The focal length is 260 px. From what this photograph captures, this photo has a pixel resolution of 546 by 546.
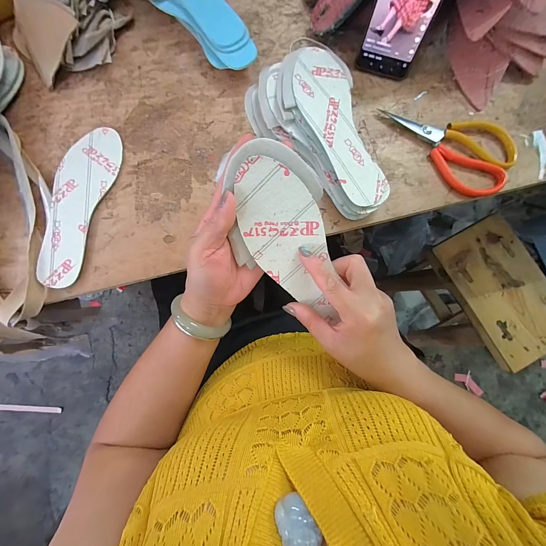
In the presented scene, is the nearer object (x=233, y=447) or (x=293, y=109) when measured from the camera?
(x=233, y=447)

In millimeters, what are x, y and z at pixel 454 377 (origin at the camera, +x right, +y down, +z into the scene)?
(704, 404, 1000)

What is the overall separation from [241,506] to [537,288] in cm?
76.8

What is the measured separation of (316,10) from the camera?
14.48 inches

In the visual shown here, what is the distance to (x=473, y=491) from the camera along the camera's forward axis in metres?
0.17

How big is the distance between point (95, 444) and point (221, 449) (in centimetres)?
17.8

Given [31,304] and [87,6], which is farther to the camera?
[87,6]

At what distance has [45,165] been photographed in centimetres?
35.8

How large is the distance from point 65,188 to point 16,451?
122.5cm

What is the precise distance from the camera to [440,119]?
0.37 meters

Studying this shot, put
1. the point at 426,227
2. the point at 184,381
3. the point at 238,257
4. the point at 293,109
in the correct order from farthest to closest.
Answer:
1. the point at 426,227
2. the point at 293,109
3. the point at 184,381
4. the point at 238,257

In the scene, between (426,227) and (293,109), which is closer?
(293,109)

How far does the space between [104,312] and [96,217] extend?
2.794 ft

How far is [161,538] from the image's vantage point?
16.1 centimetres

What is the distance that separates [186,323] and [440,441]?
245 mm

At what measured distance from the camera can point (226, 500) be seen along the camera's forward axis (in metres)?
0.17

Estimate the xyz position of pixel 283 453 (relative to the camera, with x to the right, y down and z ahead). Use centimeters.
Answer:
(0.8, 13.9, 19.8)

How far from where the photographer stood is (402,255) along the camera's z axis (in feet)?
2.98

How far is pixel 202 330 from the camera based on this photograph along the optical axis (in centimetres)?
28.0

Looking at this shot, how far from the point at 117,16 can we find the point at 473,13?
19.16 inches

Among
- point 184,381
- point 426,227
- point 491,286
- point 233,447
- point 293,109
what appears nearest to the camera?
point 233,447

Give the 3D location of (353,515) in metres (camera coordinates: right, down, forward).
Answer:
(0.051, 0.154, 0.164)

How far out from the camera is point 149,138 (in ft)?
1.21
